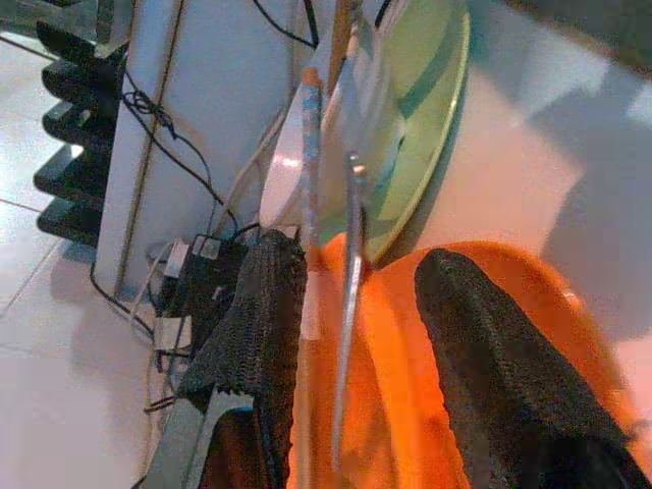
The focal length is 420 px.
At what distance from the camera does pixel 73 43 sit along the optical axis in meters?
0.471

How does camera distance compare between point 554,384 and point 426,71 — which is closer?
point 554,384

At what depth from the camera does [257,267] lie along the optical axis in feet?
0.286

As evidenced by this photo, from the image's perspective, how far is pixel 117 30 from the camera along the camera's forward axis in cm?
39.3

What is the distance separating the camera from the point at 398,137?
0.268m

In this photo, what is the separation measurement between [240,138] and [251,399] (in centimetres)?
47.9

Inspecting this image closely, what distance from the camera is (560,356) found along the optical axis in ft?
0.220

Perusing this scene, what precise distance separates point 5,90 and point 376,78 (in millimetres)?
1036

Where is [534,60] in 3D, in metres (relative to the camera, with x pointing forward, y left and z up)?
(0.182, -0.094, 0.083)

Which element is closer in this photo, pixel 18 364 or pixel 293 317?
pixel 293 317

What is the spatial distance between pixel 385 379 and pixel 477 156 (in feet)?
0.458

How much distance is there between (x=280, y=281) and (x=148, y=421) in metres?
0.612

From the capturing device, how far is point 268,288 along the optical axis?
79 millimetres

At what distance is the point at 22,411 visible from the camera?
52.4cm

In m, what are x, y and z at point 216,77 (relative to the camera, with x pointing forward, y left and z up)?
(0.456, 0.123, 0.185)

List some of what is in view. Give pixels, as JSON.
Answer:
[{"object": "thin metal utensil", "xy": [348, 307]}]

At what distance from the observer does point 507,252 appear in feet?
0.435

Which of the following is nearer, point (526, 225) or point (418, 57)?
point (526, 225)
